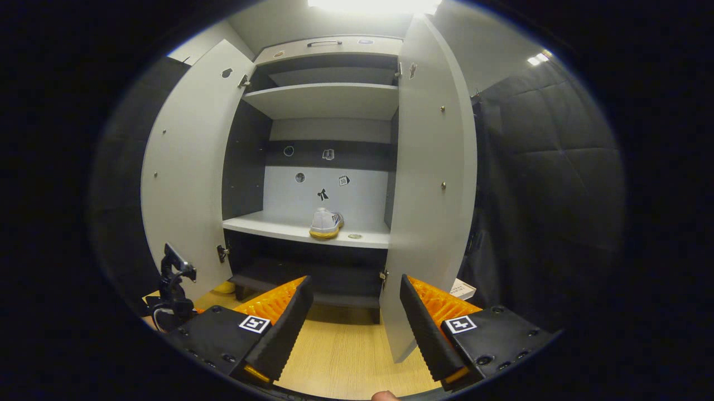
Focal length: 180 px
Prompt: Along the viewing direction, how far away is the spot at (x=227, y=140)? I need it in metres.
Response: 0.373 metres

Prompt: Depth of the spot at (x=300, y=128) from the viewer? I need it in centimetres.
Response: 62.0 centimetres

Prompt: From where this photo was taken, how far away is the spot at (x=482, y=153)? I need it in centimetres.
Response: 83.8 centimetres

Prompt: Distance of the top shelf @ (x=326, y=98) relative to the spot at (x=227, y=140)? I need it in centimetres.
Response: 32.7 centimetres

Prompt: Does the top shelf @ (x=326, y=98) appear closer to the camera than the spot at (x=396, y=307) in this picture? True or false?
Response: false

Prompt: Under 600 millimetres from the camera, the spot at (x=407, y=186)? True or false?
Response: true

